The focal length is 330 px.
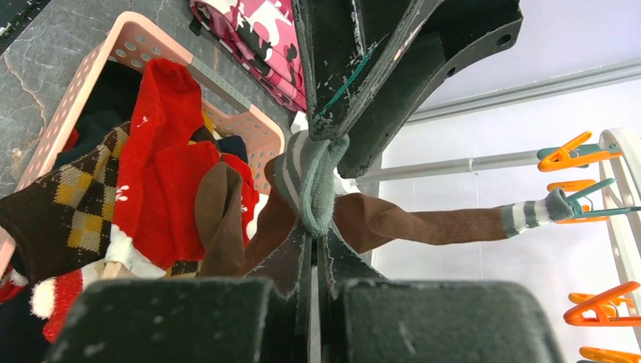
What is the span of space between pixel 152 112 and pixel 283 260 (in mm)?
224

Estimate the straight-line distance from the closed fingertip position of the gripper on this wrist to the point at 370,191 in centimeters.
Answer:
68.4

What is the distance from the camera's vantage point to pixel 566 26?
64.7 cm

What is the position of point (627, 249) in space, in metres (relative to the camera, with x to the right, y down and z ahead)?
(0.381, 0.083, 0.400)

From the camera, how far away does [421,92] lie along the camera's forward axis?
0.531 ft

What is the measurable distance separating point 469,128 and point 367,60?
826 mm

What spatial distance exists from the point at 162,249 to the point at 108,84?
161 mm

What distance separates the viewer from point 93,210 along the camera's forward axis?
0.23 m

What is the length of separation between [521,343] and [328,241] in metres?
0.08

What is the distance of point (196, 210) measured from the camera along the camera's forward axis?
25.7cm

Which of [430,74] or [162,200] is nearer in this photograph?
[430,74]

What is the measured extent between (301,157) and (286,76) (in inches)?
15.79

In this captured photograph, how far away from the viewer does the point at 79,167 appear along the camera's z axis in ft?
0.67

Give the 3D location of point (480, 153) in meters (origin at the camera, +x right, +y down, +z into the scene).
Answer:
(0.399, -0.071, 0.804)

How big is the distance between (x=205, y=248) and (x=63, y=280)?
90 millimetres

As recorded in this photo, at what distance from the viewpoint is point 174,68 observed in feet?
0.97

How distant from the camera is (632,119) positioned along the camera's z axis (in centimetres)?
66.5

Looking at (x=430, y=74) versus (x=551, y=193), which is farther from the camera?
(x=551, y=193)

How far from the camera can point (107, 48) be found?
0.24 metres

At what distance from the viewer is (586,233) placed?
0.62 metres

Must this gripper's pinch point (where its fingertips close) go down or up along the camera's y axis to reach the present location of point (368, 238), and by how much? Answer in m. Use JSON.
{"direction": "down", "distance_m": 0.053}

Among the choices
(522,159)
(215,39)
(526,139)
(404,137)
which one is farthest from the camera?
(404,137)

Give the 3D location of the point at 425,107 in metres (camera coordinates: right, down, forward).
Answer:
(0.299, -0.211, 0.911)

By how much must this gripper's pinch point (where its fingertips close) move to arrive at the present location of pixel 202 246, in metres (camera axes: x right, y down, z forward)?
(-0.091, 0.034, 0.109)

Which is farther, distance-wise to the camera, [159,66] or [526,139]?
[526,139]

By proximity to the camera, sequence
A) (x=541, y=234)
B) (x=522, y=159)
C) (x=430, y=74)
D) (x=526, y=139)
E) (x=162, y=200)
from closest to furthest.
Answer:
(x=430, y=74) → (x=162, y=200) → (x=522, y=159) → (x=541, y=234) → (x=526, y=139)

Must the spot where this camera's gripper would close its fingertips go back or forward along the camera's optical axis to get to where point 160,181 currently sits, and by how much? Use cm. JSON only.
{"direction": "forward", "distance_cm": 9.8}
